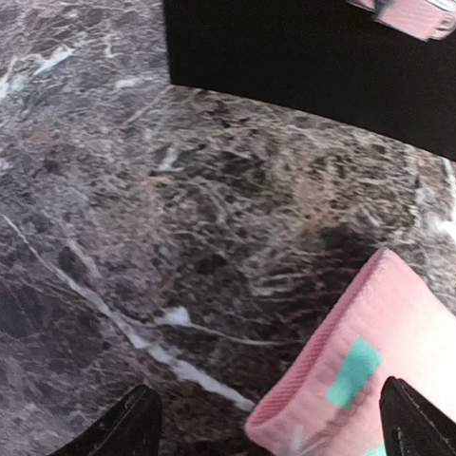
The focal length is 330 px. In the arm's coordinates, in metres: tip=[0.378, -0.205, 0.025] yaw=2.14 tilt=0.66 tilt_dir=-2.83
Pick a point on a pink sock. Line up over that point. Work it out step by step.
Pink sock: pixel (389, 328)
Spot straight below the gripper: (263, 389)
Offset right in the picture: about 0.045 m
Offset up in the picture: about 0.019 m
Picture right, in the arm's axes = (cos(yaw), sin(yaw)) = (cos(2.14), sin(2.14)) = (-0.539, 0.842)
Picture up, in the arm's axes = (-sin(yaw), cos(yaw)) = (-0.842, -0.539)
Move = offset right * picture right + offset up * picture up = 0.045 * (-0.539, 0.842) + 0.019 * (-0.842, -0.539) = (-0.040, 0.028) m
Target = tip + move = (0.378, -0.205) + (-0.040, 0.028) = (0.338, -0.177) m
Distance to move = sqrt((-0.040)^2 + 0.028^2) = 0.049 m
Lined up before the move (within 0.02 m)? 0.049 >= 0.02, so no
